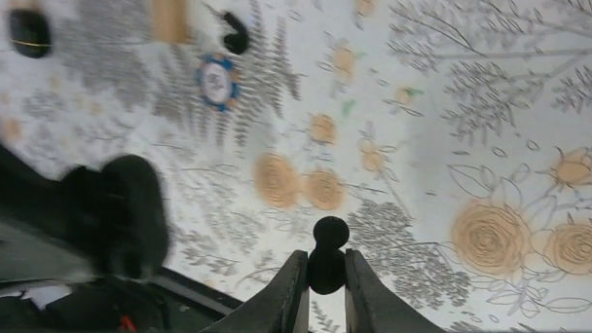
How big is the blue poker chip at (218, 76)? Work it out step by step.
True size ≈ 3.8 cm
Edge pixels: (218, 54), (218, 109)
Size in pixels = 109 - 54 = 55 px
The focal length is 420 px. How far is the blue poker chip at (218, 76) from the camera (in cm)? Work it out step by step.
Distance from the camera = focal length * true size / size in pixels = 420 * 3.8 / 55 = 29.0 cm
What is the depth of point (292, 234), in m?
0.302
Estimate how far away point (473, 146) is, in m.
0.213
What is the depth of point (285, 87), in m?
0.267
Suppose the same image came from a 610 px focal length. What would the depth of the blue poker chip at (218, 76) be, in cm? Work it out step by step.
Distance from the camera = focal length * true size / size in pixels = 610 * 3.8 / 55 = 42.1 cm
